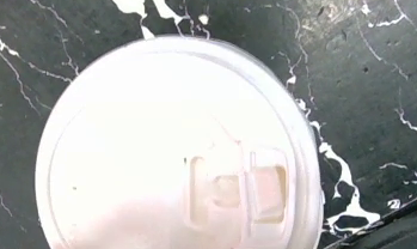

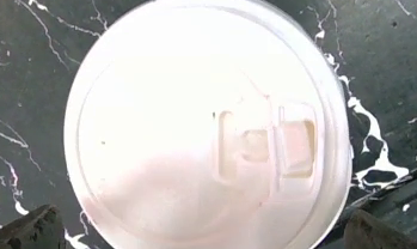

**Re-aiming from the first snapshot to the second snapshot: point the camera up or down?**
down

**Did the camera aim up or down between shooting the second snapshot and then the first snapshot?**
up

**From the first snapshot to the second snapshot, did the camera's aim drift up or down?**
down

